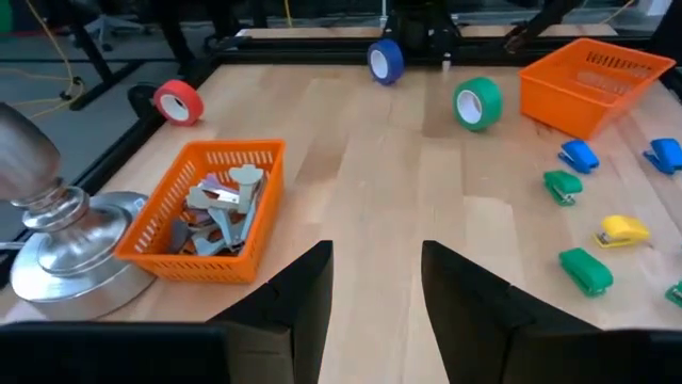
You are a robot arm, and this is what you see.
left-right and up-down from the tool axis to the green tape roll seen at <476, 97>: right 0.15 m, up 0.02 m
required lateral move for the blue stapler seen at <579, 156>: right
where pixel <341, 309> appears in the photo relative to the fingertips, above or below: below
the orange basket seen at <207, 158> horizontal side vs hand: left
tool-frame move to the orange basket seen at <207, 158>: left 0.16 m, down 0.04 m, forward 0.28 m
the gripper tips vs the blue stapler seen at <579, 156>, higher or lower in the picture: lower
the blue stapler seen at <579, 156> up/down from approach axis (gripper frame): down 0.03 m
